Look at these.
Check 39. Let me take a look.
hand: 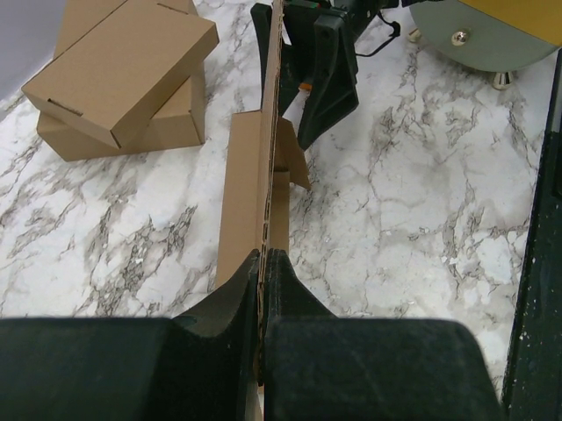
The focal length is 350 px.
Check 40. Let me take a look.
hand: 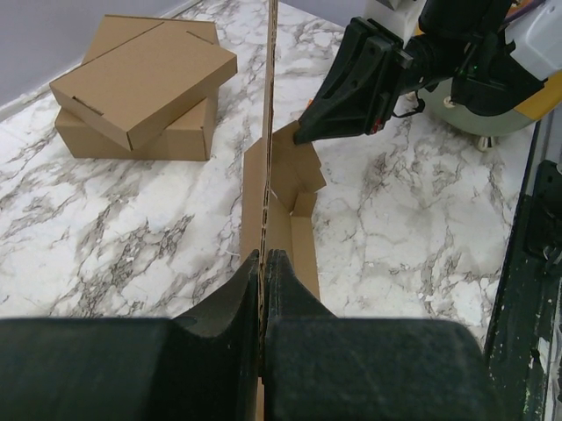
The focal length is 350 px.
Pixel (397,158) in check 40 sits 53.4 cm from the camera.
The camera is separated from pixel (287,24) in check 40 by 71.4 cm.
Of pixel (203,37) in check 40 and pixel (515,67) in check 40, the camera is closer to pixel (515,67) in check 40.
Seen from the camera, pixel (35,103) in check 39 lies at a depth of 39.3 cm.
